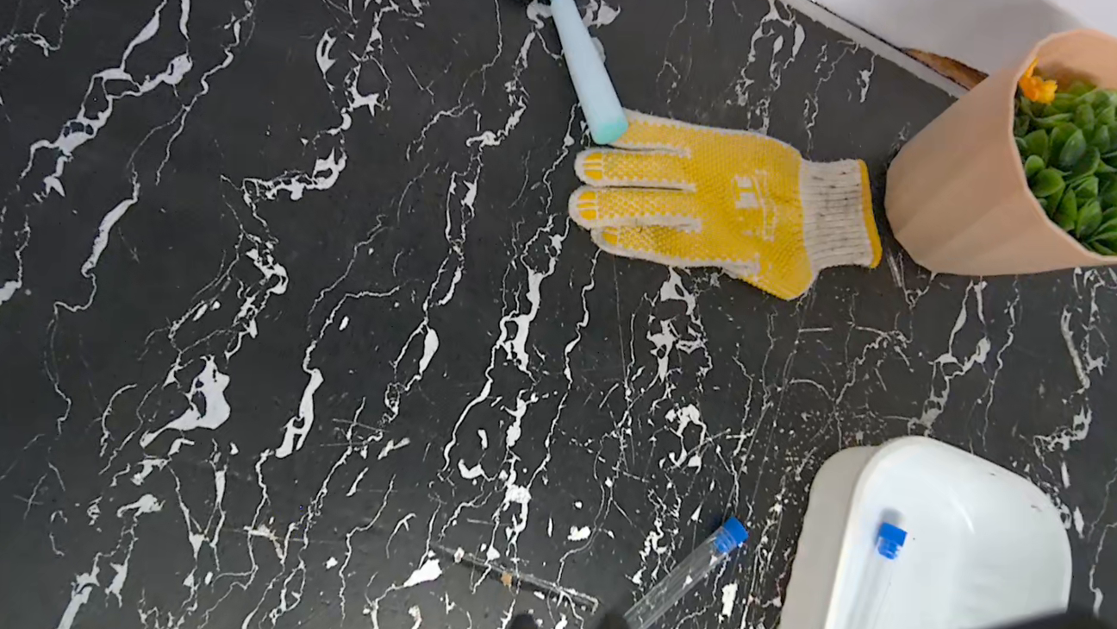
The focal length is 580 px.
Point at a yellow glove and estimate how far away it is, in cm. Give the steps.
Location: (702, 195)
Endpoints: (575, 164), (880, 245)
Span in pixels = sqrt((880 - 575)^2 + (245 - 164)^2) = 316 px
Physical span ≈ 23.6 cm
Distance from the camera = focal length * physical span / span in pixels = 580 * 23.6 / 316 = 43.3 cm
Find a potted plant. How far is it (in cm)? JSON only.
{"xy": [1057, 195], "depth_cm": 33.7}
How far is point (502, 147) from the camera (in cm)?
39.6
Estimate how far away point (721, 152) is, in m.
0.422
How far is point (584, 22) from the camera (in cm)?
41.9
